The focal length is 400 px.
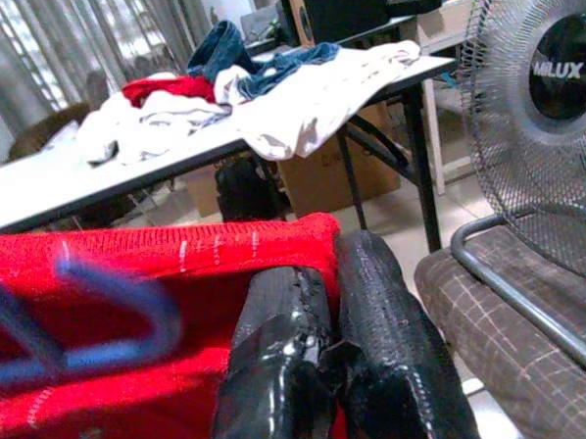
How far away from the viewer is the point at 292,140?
25.18 inches

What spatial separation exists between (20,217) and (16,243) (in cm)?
70.4

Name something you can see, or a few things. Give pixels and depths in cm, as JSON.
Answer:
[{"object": "checked chair seat", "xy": [513, 323], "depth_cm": 52.8}, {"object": "blue bar", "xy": [112, 357], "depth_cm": 9.1}]

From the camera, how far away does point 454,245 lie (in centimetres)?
67.6

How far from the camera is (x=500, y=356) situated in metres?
0.515

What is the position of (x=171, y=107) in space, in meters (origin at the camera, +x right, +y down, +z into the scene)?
(-0.243, -0.225, 0.785)

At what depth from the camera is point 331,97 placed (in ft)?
2.199

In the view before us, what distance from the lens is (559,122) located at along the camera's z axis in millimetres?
426

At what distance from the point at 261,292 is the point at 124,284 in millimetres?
29

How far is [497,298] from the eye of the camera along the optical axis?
56.8cm

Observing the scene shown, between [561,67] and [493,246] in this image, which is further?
[493,246]

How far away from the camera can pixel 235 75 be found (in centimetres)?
80.3

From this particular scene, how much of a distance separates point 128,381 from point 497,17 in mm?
570

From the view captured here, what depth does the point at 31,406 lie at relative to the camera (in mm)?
91

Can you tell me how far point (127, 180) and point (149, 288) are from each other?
0.630 metres

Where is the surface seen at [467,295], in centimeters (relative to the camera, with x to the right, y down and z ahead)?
(27.0, 11.7, 59.7)

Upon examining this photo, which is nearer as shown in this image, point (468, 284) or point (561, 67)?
point (561, 67)

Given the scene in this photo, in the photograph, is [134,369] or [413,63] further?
[413,63]
